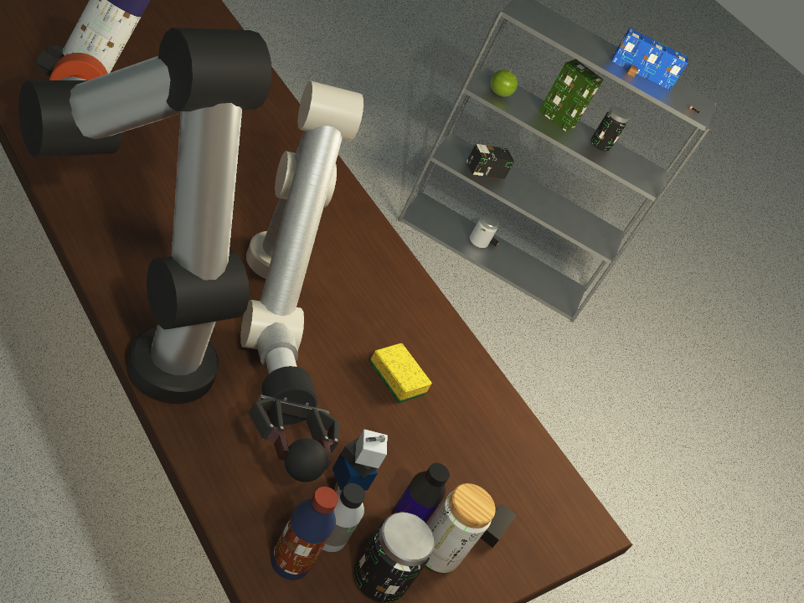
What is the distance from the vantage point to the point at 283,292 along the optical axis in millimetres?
1432

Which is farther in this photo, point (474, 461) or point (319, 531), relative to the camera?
point (474, 461)

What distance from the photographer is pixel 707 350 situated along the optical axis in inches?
122.67

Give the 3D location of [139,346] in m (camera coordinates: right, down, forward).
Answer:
(-0.372, 0.064, 1.357)

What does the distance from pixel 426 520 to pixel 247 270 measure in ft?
1.75

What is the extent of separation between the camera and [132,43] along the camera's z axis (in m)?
1.94

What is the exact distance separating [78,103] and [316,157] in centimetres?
35.6

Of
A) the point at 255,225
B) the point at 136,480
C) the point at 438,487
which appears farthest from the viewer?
the point at 136,480

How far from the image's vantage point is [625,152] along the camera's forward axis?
276.1 centimetres

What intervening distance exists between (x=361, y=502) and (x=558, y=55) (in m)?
3.44

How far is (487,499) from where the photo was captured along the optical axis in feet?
4.17

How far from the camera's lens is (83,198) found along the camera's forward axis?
157.4cm

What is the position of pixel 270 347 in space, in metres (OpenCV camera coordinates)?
(-0.191, 0.067, 1.394)

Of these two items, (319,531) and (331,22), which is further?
(331,22)

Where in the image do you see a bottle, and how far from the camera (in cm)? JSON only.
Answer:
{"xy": [346, 516], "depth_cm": 123.0}

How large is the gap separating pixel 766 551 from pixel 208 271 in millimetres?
1940

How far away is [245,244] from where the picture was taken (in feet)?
5.39

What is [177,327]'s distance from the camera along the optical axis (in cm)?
128.3
